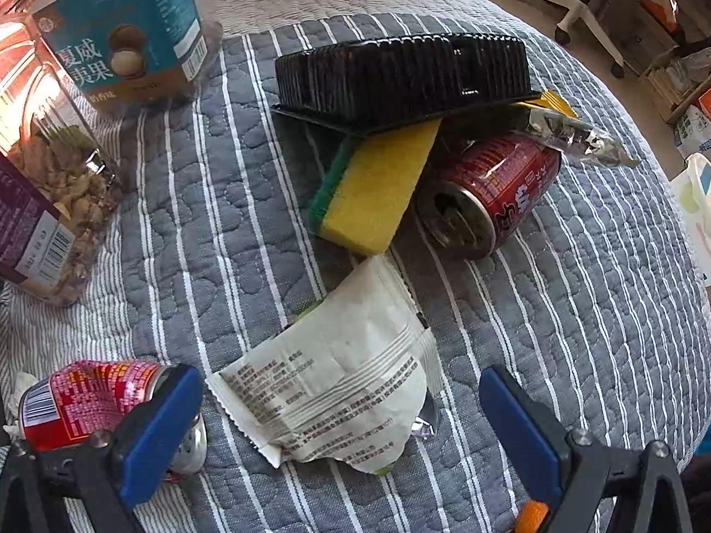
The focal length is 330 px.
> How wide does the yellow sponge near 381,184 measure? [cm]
Approx. 2.6 centimeters
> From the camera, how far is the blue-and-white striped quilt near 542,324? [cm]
Approx. 17.2 centimeters
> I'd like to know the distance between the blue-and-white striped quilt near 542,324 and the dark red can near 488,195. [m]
Approx. 0.092 meters
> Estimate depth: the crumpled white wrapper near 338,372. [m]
Approx. 0.130 meters
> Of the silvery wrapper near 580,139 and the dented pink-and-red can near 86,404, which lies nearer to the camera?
The dented pink-and-red can
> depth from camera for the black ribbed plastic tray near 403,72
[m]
Approx. 0.104 meters
